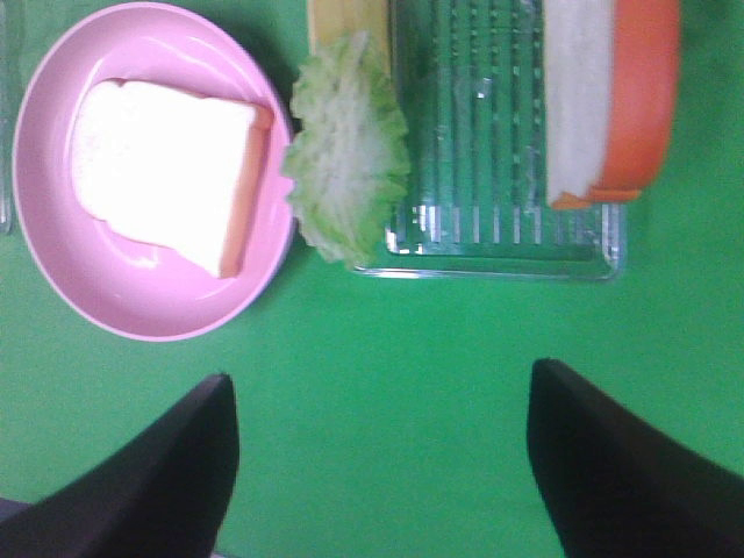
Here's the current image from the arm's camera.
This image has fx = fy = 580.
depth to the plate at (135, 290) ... 39.5 centimetres
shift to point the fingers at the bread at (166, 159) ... left by 12.1 centimetres, then up by 0.1 centimetres
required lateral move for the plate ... left
